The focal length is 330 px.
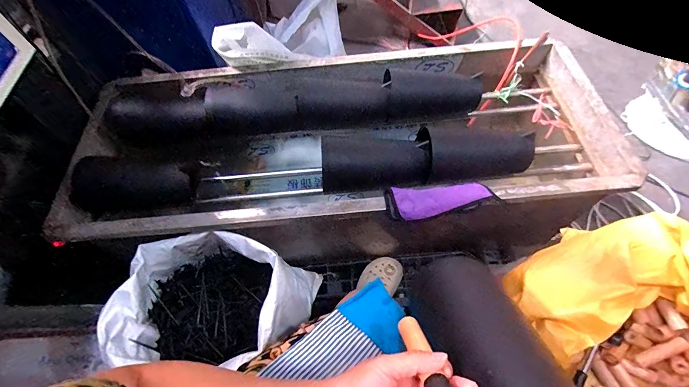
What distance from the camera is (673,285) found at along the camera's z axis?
506 millimetres

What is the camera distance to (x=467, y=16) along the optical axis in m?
1.836

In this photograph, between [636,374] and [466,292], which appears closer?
[466,292]

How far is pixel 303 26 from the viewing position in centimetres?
142.9

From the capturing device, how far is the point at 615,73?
1532mm

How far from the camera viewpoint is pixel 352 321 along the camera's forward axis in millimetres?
468

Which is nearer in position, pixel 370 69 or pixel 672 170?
pixel 370 69

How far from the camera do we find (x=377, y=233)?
94.3 centimetres

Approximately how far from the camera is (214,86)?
36.37 inches

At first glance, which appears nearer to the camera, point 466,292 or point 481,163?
point 466,292

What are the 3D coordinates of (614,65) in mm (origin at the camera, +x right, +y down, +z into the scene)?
(1264, -600, 1527)

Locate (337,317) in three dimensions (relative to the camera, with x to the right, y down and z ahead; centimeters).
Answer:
(-1.0, 18.1, 47.5)

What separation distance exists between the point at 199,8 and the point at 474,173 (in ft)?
3.264

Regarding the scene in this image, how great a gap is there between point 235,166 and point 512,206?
85.8cm

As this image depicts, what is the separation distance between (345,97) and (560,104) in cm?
58.0

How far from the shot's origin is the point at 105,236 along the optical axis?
71.3 cm

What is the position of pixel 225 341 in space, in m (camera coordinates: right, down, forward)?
(-0.246, 0.308, 0.674)

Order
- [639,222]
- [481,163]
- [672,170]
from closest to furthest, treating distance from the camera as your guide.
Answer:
[639,222], [481,163], [672,170]

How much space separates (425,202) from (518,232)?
0.446 m

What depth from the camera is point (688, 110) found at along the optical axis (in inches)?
23.14

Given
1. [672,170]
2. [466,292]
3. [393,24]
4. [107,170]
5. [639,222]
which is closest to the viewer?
[466,292]

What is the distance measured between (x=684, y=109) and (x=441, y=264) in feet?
1.805

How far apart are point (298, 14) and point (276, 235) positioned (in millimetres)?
1070
